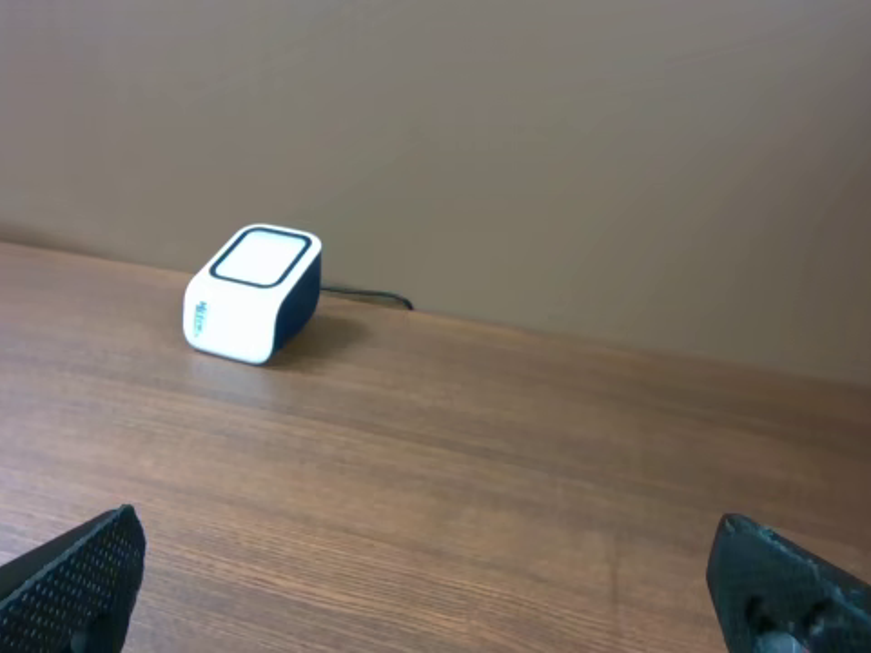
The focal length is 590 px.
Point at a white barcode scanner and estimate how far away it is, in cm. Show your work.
Location: (253, 292)
Opposite edges: (195, 277), (314, 307)
Size in the image = √((314 - 195)² + (307 - 277)²) = 123 px
Actual size ≈ 10.9 cm
Distance = focal length · actual size / size in the image = 590 · 10.9 / 123 = 52.3 cm
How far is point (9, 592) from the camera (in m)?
0.066
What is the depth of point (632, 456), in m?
0.444
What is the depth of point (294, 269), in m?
0.523
